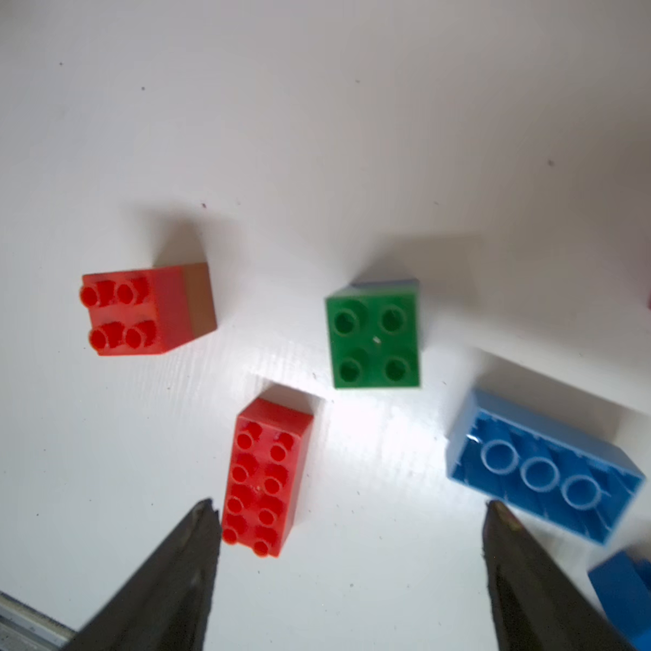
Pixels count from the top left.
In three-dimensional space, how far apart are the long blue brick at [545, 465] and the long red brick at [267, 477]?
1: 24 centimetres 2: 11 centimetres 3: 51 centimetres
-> 2
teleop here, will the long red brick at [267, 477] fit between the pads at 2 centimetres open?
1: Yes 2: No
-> 2
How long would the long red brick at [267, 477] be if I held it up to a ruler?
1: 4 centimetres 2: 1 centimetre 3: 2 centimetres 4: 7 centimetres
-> 4
